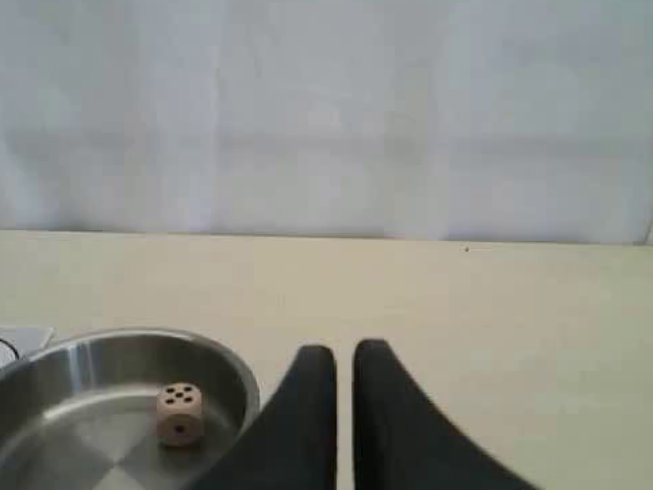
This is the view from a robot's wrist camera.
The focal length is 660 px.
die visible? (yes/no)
Yes.
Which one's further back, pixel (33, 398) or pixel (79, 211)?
Pixel (79, 211).
